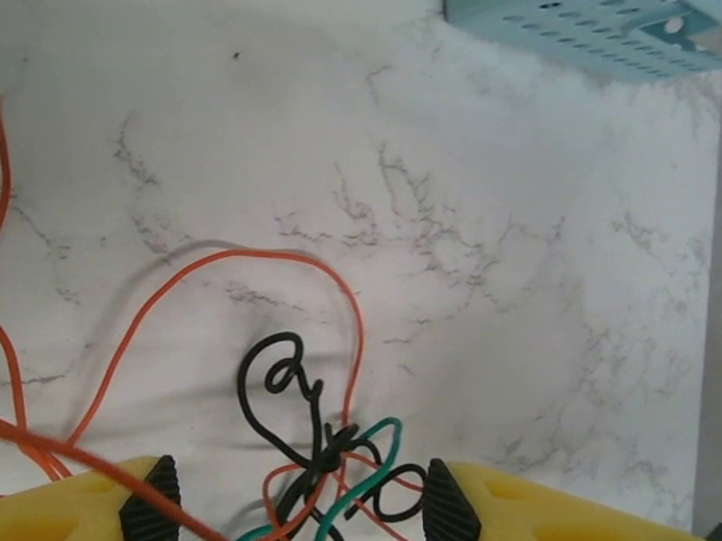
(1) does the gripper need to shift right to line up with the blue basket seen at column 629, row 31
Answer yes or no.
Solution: yes
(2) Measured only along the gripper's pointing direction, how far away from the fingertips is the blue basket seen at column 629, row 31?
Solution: 18.8 cm
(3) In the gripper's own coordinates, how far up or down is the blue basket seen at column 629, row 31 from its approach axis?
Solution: up: 6.6 cm
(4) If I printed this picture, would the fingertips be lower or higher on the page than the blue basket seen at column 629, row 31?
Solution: lower
